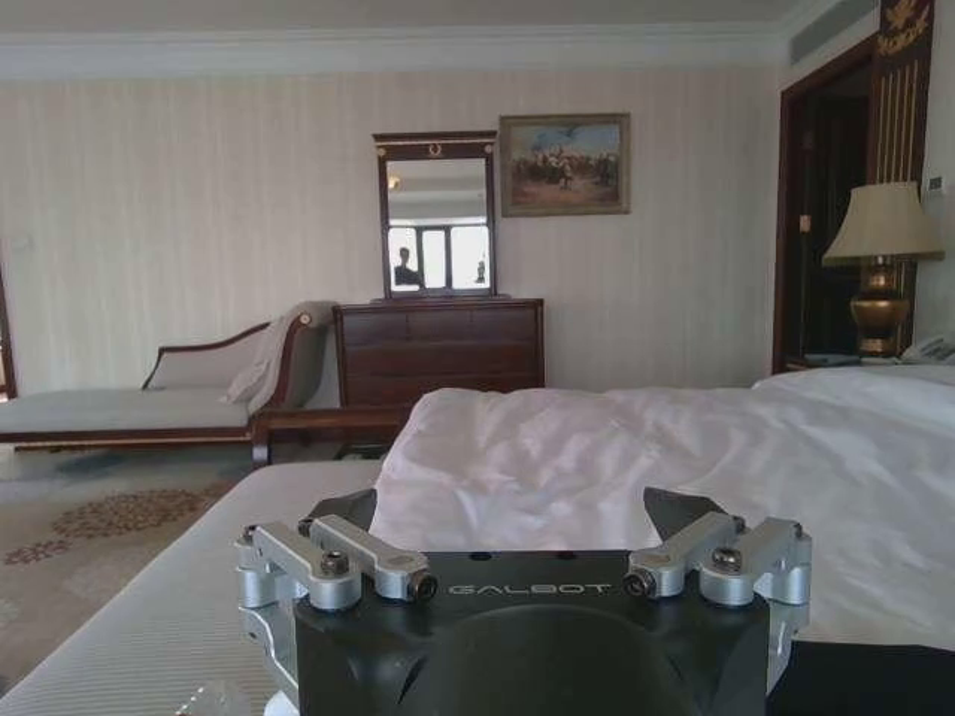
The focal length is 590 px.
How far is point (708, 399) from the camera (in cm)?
158.8
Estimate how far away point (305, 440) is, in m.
3.459
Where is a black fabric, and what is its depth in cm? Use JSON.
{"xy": [840, 679], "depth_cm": 43.3}
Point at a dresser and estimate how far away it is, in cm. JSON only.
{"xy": [406, 349], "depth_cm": 322.8}
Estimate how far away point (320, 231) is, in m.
3.592
